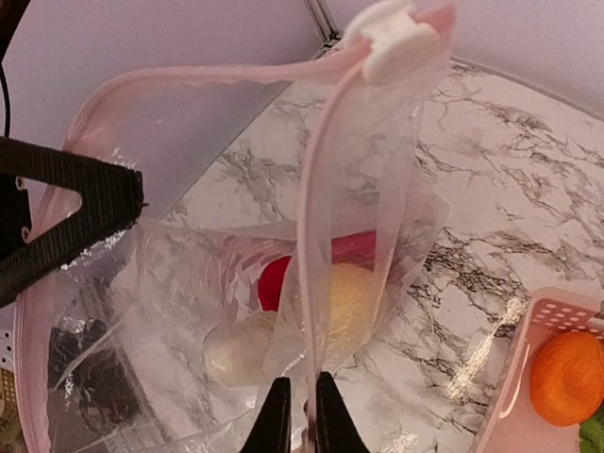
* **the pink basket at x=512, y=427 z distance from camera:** 213 mm
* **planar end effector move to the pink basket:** 202 mm to the right / 175 mm down
